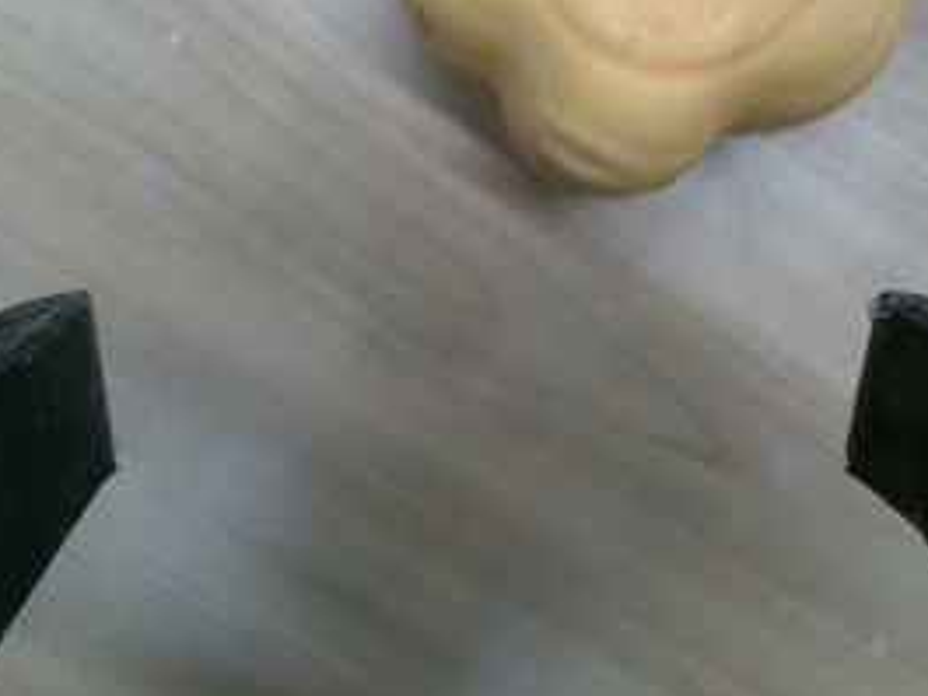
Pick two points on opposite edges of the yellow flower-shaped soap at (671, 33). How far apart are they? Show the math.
Real size ≈ 5.7 cm
Opposite edges: (432, 33), (898, 33)
Size in the image = 898 − 432 = 466 px
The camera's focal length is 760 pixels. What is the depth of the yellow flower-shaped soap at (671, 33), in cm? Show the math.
Distance from the camera = focal length × real size / size in the image = 760 × 5.7 / 466 = 9.3 cm
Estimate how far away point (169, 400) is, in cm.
13.0
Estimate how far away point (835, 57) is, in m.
0.09
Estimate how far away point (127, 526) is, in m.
0.13
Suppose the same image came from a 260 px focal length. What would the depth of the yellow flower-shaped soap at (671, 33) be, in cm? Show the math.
Distance from the camera = focal length × real size / size in the image = 260 × 5.7 / 466 = 3.2 cm
